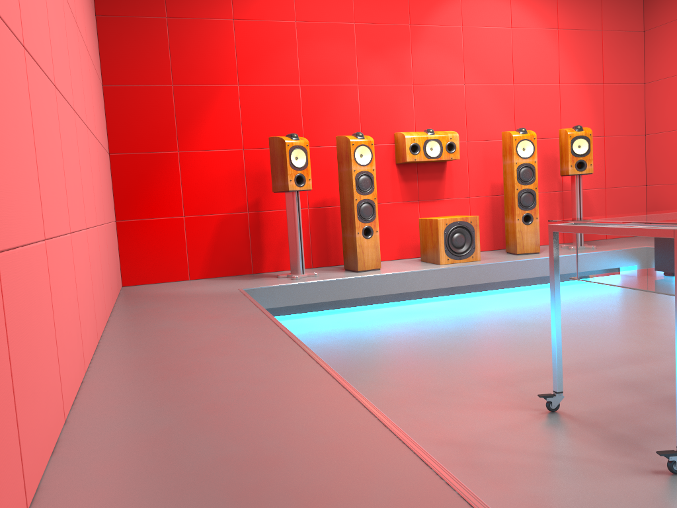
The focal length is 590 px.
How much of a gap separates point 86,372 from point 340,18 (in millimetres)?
3714

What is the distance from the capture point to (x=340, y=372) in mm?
2753

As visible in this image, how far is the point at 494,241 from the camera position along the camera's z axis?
540 cm

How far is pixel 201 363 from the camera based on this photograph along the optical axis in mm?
2126

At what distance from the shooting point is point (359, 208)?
4382mm

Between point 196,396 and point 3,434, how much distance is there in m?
0.77

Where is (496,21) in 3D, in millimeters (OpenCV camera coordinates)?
(1411, -2079, 5245)

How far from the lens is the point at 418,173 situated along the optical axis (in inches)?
202

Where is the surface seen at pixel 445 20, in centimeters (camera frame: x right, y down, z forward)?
(93, -203, 510)

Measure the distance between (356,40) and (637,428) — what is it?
385 cm

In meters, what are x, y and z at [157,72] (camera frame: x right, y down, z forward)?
(-1.36, -1.37, 4.42)

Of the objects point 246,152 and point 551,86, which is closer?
point 246,152

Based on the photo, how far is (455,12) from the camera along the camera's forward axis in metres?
5.12

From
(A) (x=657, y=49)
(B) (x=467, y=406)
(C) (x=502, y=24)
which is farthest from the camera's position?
(A) (x=657, y=49)

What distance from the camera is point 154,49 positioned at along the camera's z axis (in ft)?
14.4

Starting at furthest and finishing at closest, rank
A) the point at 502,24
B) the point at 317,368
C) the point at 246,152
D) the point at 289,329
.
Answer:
the point at 502,24 → the point at 246,152 → the point at 289,329 → the point at 317,368

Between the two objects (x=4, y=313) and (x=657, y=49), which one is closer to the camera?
(x=4, y=313)

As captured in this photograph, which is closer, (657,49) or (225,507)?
(225,507)

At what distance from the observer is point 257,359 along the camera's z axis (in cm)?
213

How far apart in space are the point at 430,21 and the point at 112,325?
12.1 ft

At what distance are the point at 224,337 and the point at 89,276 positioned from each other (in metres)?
0.61

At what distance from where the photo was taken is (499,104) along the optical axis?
5.31 m

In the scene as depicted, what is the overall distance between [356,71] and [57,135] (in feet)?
11.0
